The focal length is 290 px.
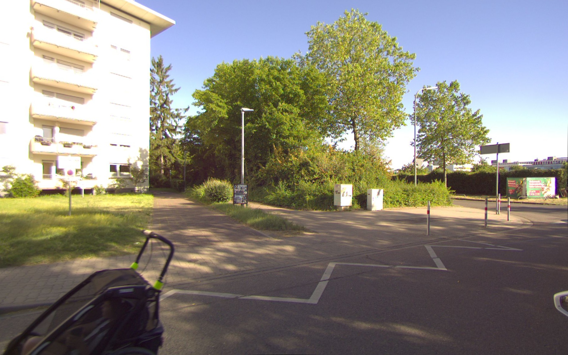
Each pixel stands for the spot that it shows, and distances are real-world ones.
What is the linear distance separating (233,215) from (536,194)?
95.0 feet

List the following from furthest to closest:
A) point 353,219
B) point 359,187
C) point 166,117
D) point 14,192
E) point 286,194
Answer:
point 166,117, point 14,192, point 286,194, point 359,187, point 353,219

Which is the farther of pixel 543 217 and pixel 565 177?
pixel 565 177

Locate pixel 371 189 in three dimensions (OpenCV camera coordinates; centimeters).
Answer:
(429, 48, 1461)

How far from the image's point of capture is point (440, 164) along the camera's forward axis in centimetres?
3285

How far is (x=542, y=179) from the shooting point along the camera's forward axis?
2651 centimetres

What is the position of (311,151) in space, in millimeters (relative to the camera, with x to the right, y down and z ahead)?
(1651, -1702, 18617)

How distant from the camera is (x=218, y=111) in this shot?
837 inches

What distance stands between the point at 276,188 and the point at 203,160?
21.6 m

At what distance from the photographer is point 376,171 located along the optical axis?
714 inches

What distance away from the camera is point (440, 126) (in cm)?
2818

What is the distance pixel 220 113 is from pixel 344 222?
40.8ft

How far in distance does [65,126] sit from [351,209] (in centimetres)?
2559

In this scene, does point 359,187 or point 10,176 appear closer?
point 359,187

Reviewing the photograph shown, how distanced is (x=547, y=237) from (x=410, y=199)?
9.37 meters

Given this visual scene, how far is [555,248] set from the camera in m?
6.44

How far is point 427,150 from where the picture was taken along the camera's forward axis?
98.9 feet

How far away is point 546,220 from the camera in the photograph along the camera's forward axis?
10734 millimetres

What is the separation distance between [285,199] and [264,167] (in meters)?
5.89

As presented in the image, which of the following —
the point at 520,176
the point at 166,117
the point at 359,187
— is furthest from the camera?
the point at 166,117

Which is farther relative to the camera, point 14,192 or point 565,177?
point 565,177

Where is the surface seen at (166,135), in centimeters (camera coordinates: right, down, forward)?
(-1907, -668, 4625)

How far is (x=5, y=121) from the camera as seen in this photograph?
2200cm
